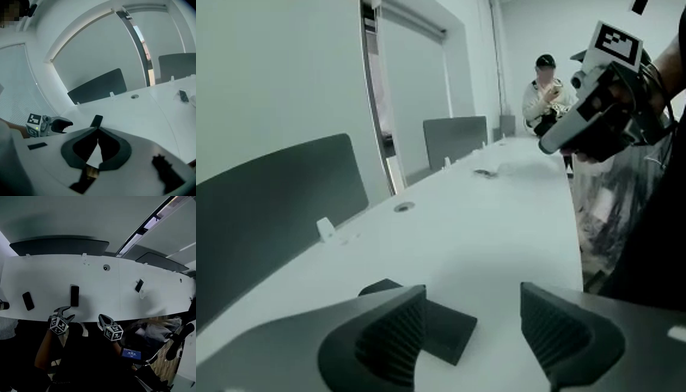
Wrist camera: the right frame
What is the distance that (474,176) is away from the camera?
74.5cm

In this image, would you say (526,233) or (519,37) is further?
(519,37)

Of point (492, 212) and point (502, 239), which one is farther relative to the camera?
point (492, 212)

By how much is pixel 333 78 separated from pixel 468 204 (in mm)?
692

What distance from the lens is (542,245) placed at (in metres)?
0.30

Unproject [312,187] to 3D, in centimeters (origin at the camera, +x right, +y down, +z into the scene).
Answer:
(-33.2, -2.4, 43.6)

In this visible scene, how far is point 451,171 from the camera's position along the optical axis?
2.799ft

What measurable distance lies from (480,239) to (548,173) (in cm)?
49.2

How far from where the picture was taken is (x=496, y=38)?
6.122ft

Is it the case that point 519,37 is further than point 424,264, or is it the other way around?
point 519,37

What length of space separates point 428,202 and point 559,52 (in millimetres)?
2664

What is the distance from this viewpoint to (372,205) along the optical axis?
0.81 m

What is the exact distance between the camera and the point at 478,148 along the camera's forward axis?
127.4cm

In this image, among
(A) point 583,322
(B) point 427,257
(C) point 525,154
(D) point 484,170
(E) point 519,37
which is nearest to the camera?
(A) point 583,322

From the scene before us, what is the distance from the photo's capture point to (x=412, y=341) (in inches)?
3.05

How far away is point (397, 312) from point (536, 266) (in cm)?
26.7

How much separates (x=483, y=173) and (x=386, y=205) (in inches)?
16.22

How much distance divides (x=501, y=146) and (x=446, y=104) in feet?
1.82

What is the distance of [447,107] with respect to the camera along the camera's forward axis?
54.72 inches

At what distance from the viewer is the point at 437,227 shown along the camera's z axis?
0.43 m

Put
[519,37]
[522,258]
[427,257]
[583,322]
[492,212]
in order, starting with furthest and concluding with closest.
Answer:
[519,37] → [492,212] → [427,257] → [522,258] → [583,322]

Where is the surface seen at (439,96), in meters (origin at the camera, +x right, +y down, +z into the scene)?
(-0.034, -0.747, 1.275)

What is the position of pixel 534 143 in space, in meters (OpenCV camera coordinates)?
(0.775, -0.452, 1.353)
